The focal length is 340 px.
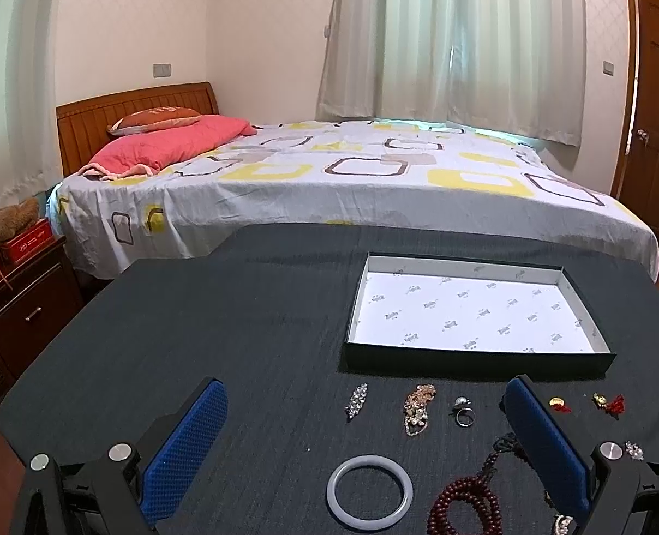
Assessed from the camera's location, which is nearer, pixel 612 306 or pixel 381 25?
pixel 612 306

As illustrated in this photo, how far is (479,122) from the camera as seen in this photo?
172.6 centimetres

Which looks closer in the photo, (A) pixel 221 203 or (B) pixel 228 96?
(A) pixel 221 203

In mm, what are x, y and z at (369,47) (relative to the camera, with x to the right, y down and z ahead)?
(197, -1325, 1694)

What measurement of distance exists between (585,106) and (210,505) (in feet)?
8.083

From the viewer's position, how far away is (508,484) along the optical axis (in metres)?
0.211

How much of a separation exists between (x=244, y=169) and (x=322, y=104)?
4.149 ft

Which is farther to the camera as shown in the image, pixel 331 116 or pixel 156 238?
pixel 331 116

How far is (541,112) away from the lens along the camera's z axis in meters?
1.573

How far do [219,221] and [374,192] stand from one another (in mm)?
397

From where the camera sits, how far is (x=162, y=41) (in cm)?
153.6

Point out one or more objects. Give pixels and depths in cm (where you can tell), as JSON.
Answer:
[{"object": "dark table", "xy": [202, 327], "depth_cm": 42.6}, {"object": "gold chain", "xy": [418, 408]}, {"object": "ring", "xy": [463, 413]}, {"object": "pale bangle", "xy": [369, 493]}, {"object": "silver brooch", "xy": [356, 400], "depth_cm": 31.1}, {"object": "box", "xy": [475, 361], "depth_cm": 31.8}]

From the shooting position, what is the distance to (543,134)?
5.362 ft

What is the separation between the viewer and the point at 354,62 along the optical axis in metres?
1.762

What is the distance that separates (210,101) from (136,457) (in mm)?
2510

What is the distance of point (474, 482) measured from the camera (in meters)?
0.214

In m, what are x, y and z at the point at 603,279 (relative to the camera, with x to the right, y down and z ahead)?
(0.521, 0.015, 0.489)

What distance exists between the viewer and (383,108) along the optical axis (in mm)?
1844
